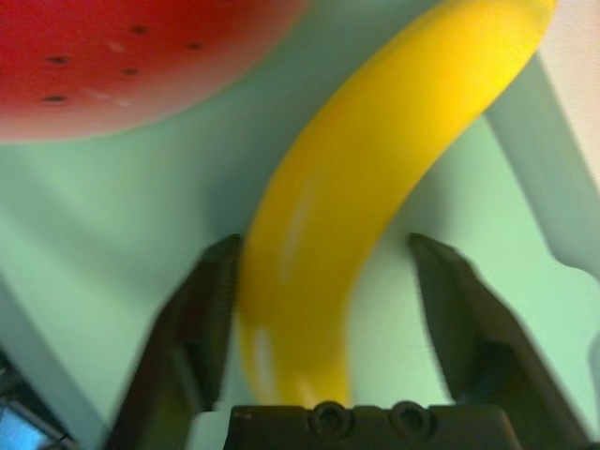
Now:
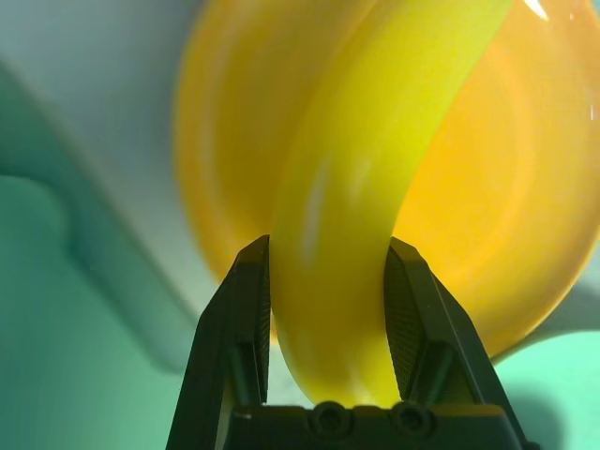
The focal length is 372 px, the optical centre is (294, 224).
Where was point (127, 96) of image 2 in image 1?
out of view
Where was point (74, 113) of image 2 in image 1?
out of view
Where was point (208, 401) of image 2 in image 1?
on the gripper
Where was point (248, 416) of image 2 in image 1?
on the gripper
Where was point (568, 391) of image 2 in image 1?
out of view
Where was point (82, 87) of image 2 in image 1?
out of view
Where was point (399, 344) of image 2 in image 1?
on the gripper
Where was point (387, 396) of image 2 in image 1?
out of view
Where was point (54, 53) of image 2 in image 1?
out of view
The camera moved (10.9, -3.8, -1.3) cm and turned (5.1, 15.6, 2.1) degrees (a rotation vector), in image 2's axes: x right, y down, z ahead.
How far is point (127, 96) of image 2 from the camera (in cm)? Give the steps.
Match in image 1: out of view, so can't triangulate
Depth ~ 14.6 cm
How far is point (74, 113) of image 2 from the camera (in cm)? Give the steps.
Match in image 1: out of view, so can't triangulate
Depth ~ 14.2 cm
